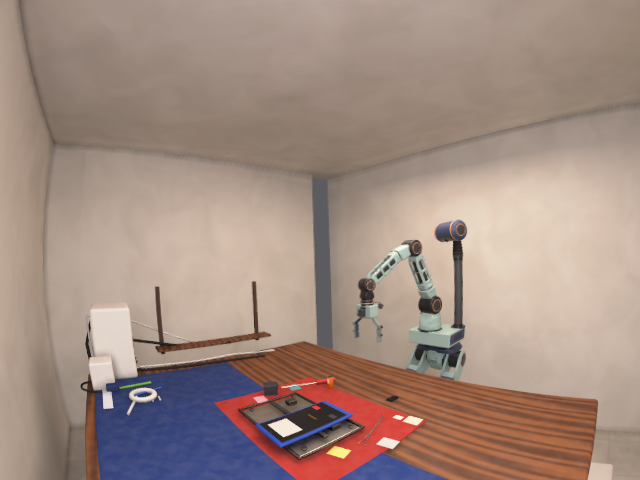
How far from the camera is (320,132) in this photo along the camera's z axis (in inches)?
84.71

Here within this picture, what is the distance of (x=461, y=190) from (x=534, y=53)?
1359 mm

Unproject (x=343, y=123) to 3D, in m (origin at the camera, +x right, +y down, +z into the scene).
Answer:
(0.163, -0.807, 2.000)

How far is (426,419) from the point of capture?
3.061 feet

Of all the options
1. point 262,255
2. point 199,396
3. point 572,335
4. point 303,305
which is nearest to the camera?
point 199,396

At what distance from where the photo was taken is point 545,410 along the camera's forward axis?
785 mm

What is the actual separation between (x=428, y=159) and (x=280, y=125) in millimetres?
1334

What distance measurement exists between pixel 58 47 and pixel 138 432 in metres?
1.59

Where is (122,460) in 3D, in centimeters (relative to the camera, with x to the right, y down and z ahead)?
(-59.4, 66.3, 60.6)

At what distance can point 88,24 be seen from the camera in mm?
730

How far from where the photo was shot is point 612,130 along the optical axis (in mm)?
1278

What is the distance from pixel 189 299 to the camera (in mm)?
2367

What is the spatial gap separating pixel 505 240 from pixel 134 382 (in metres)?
2.53

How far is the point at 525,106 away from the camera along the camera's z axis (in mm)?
1538

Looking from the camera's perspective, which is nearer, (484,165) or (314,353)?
(314,353)

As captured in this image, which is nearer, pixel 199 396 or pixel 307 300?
pixel 199 396

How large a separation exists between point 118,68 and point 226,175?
5.273 ft

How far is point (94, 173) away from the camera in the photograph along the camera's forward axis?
6.212 ft

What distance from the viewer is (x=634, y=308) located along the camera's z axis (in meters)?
1.18

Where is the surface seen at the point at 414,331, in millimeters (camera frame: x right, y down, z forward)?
(549, 532, 1657)

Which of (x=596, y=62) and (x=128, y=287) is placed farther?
(x=128, y=287)

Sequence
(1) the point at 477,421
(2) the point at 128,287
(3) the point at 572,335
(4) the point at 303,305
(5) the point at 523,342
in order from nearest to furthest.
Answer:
(1) the point at 477,421 → (3) the point at 572,335 → (5) the point at 523,342 → (2) the point at 128,287 → (4) the point at 303,305

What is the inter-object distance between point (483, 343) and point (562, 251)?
940mm
